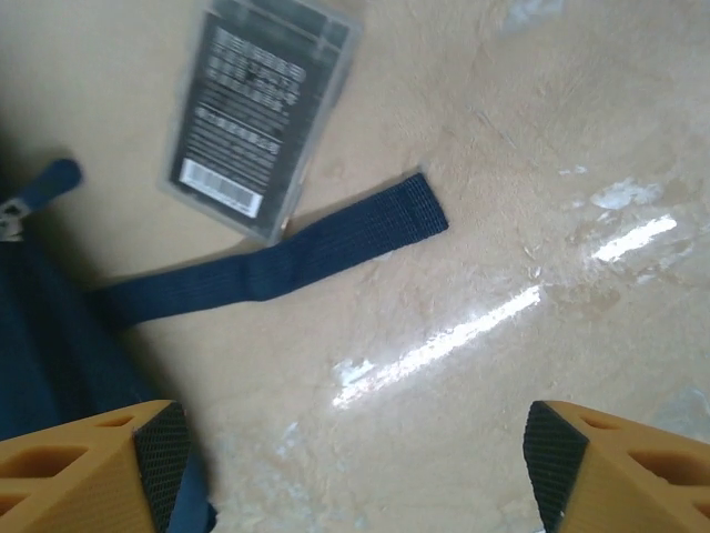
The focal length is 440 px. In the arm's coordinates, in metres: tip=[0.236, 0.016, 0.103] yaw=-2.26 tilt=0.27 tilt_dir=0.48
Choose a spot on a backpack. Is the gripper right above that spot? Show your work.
Backpack: at (64, 369)
Spot straight below the gripper: (416, 276)
Gap right in the image ~ -0.139 m
Gap up in the image ~ -0.036 m
Image right, in the arm's axes = (cos(yaw), sin(yaw)) = (cos(-2.26), sin(-2.26)) = (-0.636, -0.772)
Image up, in the arm's axes = (-sin(yaw), cos(yaw)) = (0.772, -0.636)
Move = gap right * image right + gap up * image up = -0.139 * (-0.636, -0.772) + (-0.036) * (0.772, -0.636) = (0.061, 0.130) m
New position = tip + move = (0.236, 0.016) + (0.061, 0.130) = (0.297, 0.146) m
Length of the move = sqrt(0.061**2 + 0.130**2) = 0.144 m
Lined up (within 0.02 m)? 0.144 >= 0.02, so no
